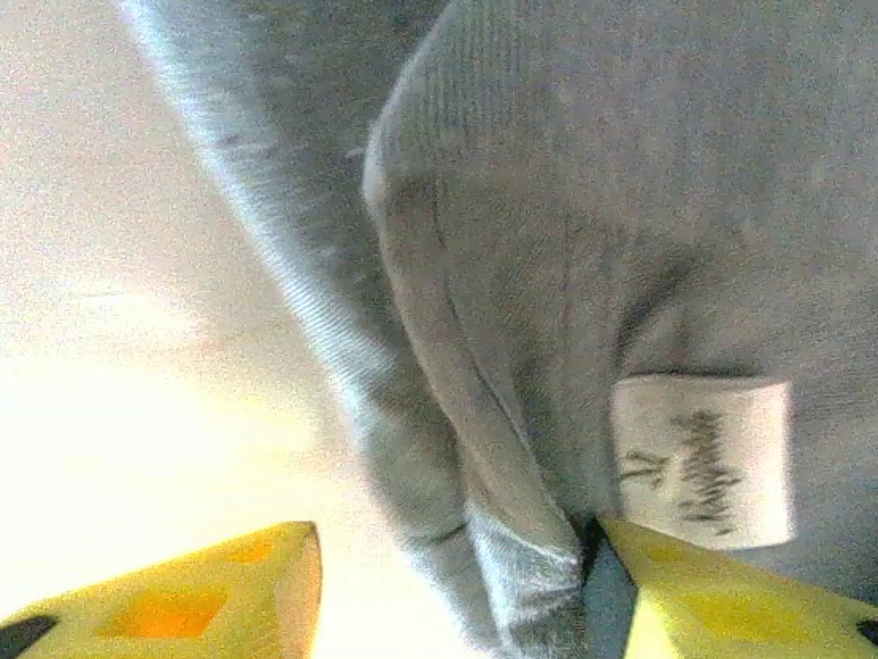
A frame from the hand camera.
The distance from the fingertips to the grey cloth located at column 648, row 162 is 62 mm.
